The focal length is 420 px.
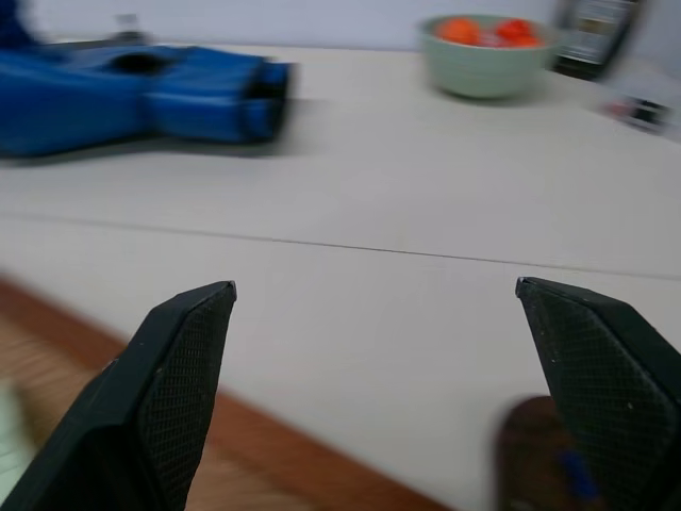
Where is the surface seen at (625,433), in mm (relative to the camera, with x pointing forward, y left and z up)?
(66, -46, -28)

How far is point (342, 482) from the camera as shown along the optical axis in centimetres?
13.7

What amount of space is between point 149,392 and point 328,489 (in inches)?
3.83

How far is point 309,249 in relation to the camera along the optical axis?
0.246 meters

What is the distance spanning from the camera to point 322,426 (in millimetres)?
161

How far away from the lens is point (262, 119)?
12.69 inches

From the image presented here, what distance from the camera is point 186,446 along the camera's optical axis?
7.2 cm

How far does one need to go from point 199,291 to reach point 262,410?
0.089 m

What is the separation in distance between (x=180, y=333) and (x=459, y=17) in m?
0.493

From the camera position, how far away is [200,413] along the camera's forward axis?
7.9cm

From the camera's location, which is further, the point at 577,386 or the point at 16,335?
the point at 16,335

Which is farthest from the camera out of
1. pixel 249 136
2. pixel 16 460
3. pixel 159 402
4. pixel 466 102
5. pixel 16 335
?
pixel 466 102

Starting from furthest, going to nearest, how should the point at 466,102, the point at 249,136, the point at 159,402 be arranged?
the point at 466,102 > the point at 249,136 > the point at 159,402

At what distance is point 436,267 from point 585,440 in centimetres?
16.2

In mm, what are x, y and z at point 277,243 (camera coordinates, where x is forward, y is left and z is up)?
(250, 35, 7)

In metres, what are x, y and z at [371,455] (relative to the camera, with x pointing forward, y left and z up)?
(0.153, -0.013, -0.073)

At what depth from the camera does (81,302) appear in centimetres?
20.9

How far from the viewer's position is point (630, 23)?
0.455 metres

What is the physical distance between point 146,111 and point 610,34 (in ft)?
1.627

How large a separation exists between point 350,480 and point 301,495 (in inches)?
0.65

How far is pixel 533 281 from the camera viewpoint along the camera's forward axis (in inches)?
3.92

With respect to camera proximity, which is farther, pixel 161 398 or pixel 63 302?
pixel 63 302

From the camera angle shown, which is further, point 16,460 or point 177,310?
point 16,460
